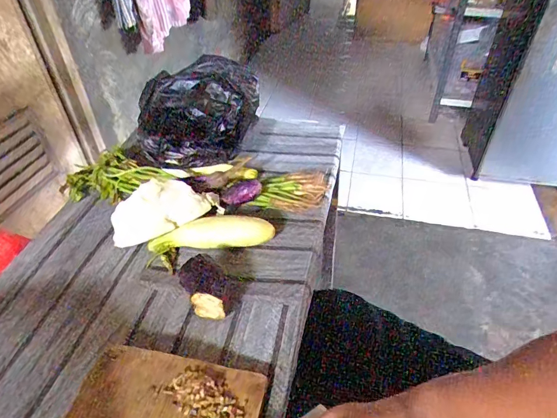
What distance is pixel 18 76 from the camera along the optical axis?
1087 millimetres

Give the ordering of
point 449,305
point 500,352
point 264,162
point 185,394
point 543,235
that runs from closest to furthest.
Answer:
point 185,394 < point 264,162 < point 500,352 < point 449,305 < point 543,235

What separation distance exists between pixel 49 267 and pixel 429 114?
2036mm

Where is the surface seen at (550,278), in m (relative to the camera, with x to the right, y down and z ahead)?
(0.964, 0.247, 1.380)

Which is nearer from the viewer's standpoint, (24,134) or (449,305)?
(24,134)

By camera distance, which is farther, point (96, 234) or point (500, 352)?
point (500, 352)

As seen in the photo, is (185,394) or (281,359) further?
(281,359)

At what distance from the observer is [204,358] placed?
41.8 cm

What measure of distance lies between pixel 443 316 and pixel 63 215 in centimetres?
115.9

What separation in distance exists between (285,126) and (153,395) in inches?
20.38

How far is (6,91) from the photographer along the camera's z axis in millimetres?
1065

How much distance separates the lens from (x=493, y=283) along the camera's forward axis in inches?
54.08

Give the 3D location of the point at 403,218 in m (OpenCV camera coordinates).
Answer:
(0.512, 0.040, 1.599)

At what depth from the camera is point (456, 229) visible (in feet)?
5.106

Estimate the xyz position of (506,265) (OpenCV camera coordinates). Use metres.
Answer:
(0.836, 0.209, 1.426)

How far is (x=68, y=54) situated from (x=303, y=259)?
1.080m

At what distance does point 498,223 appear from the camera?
159.9cm

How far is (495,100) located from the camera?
64.60 inches

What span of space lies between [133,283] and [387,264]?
1.086 meters

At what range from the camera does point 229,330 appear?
0.440 m

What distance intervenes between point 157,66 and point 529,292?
154.1 cm

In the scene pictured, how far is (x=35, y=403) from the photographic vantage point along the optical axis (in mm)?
391

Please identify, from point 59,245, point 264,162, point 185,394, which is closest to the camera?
point 185,394
